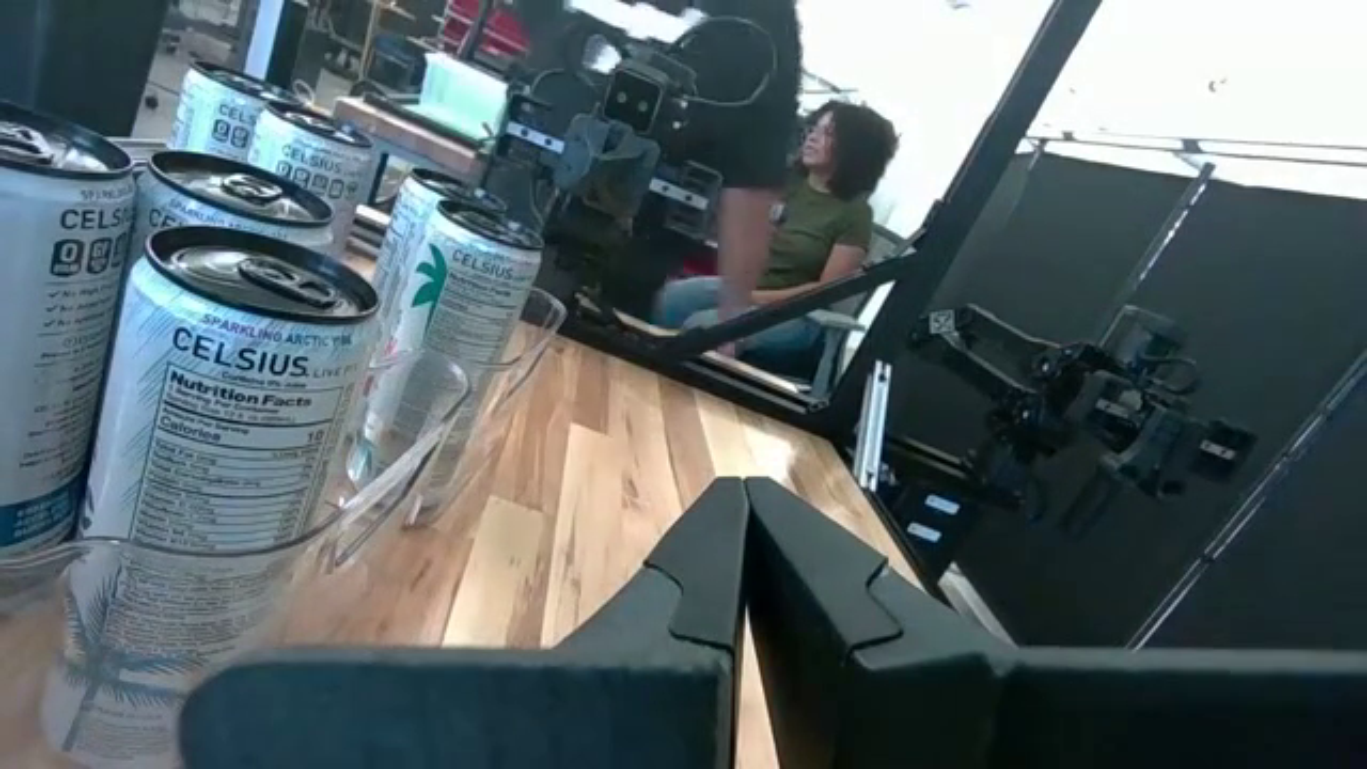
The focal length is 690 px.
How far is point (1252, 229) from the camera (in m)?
2.222
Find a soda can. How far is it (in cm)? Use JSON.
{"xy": [197, 189], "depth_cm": 20.2}
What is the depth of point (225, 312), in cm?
15.8
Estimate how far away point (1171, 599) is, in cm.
203.9
